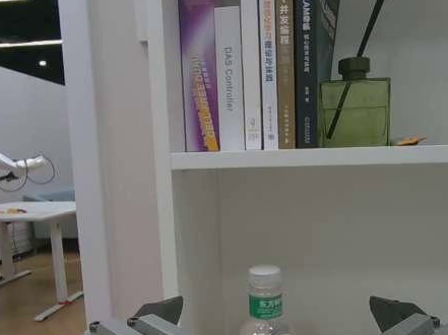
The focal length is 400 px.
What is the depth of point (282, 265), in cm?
67.9
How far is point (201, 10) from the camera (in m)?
0.464
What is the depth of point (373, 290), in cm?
66.6
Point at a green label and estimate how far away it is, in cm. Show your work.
Location: (262, 308)
Edge pixels: (249, 307), (281, 307)
Size in the image = 281 − 249 = 32 px
Physical size ≈ 3.9 cm
Depth = focal length × physical size ÷ size in the image = 400 × 3.9 ÷ 32 = 48.8 cm
